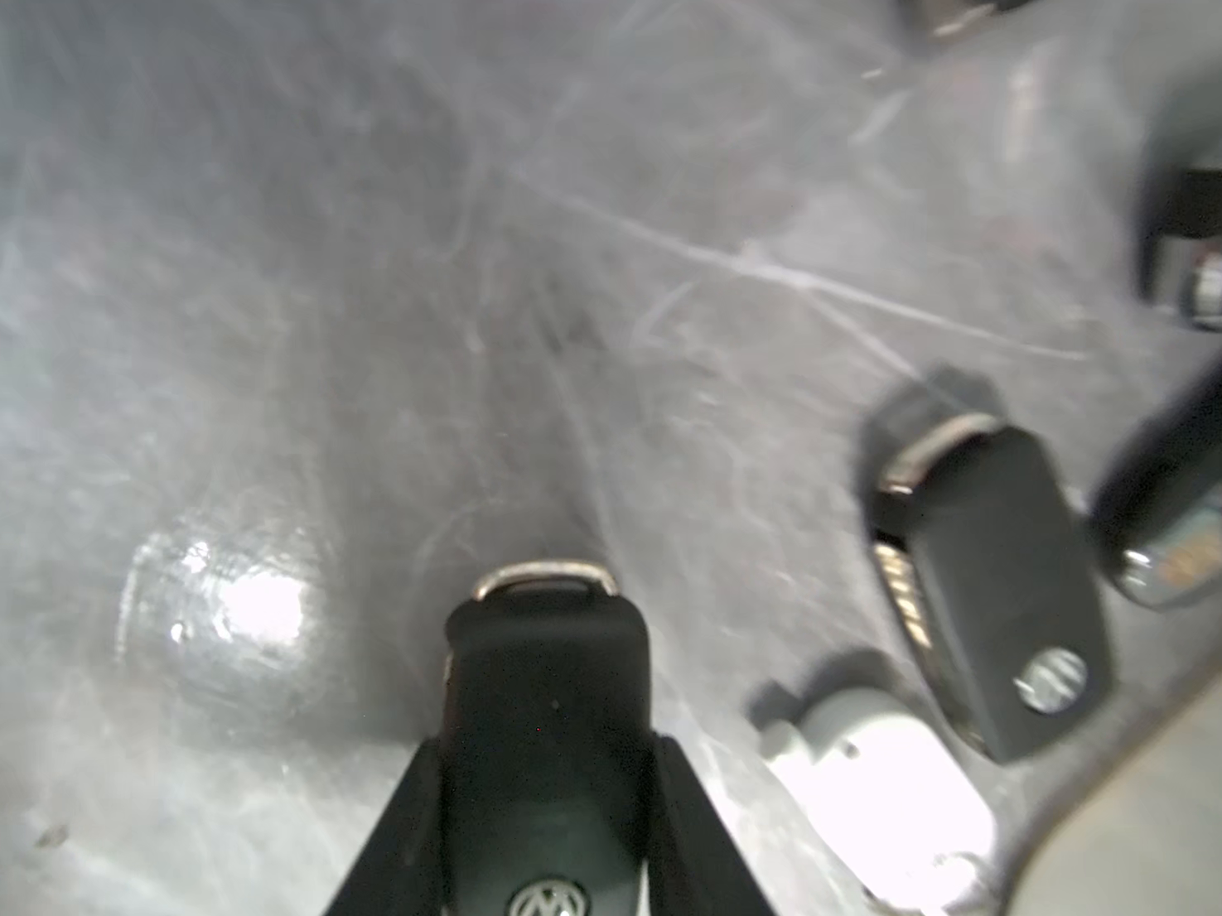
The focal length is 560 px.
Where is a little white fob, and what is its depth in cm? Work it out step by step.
Pixel: (877, 783)
Edge pixels: (830, 846), (951, 755)
Apparent span = √((951 - 830)² + (846 - 755)²) = 151 px
Real span ≈ 3.0 cm
Distance = focal length × real span / apparent span = 560 × 3.0 / 151 = 11.1 cm
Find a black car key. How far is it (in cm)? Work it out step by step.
Pixel: (982, 559)
Edge pixels: (928, 432), (1060, 736)
Apparent span = √((1060 - 928)² + (736 - 432)²) = 331 px
Real span ≈ 6.4 cm
Distance = focal length × real span / apparent span = 560 × 6.4 / 331 = 10.8 cm
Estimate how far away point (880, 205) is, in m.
0.097
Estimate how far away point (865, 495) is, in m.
0.108
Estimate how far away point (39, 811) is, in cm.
9.0
